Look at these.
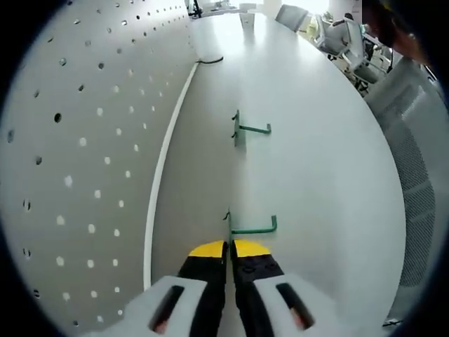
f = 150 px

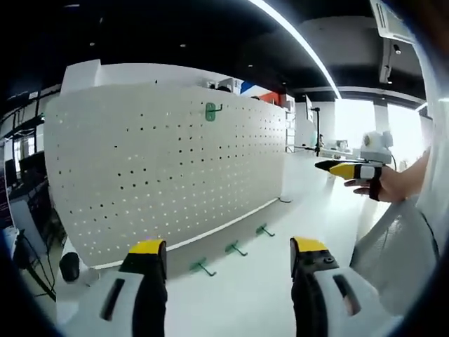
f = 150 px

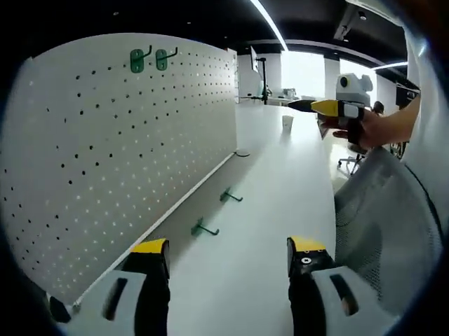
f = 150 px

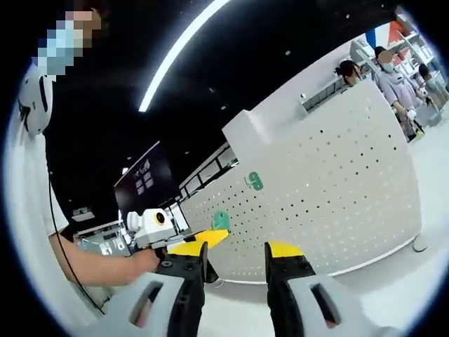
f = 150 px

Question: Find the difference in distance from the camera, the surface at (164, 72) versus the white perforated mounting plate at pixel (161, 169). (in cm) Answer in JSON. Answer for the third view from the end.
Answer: {"estimate_cm": 194.6}

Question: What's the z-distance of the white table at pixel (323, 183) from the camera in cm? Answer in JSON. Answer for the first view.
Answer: {"estimate_cm": 13.1}

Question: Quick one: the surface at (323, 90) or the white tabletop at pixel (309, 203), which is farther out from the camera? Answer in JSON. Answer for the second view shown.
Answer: {"estimate": "surface at (323, 90)"}

